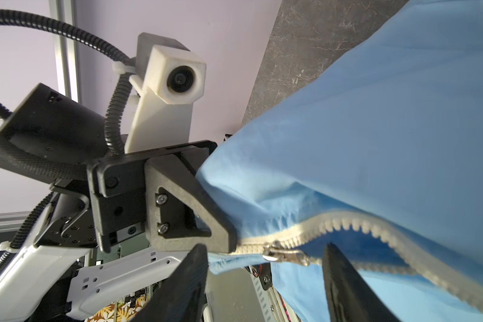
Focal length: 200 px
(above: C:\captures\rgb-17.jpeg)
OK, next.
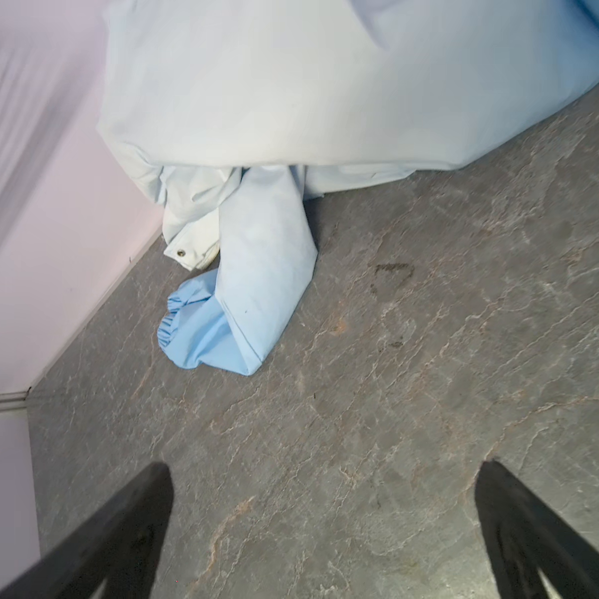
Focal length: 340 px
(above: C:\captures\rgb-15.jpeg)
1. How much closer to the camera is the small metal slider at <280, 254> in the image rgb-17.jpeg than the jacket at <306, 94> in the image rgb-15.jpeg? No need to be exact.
13 centimetres
